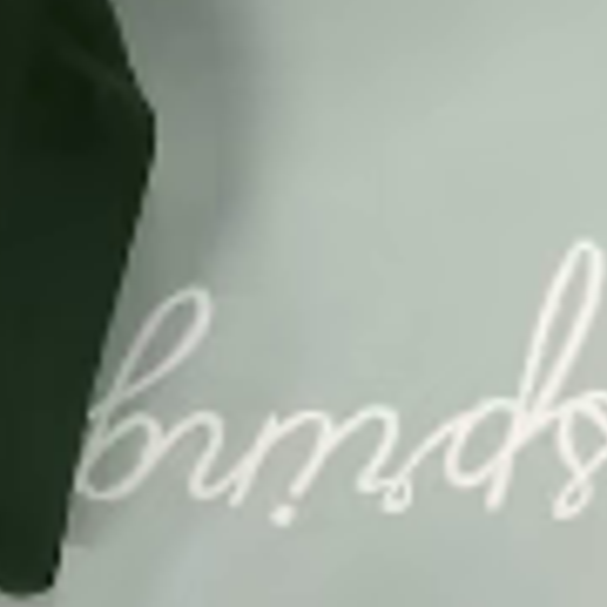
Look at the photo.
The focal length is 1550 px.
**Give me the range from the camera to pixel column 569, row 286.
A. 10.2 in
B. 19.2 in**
A.

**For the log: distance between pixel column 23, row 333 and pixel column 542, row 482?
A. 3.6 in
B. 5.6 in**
A.

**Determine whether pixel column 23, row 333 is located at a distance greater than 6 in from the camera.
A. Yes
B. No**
A.

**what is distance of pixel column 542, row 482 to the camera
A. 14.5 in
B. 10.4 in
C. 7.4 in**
B.

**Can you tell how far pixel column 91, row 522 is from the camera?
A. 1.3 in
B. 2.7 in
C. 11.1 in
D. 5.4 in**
C.

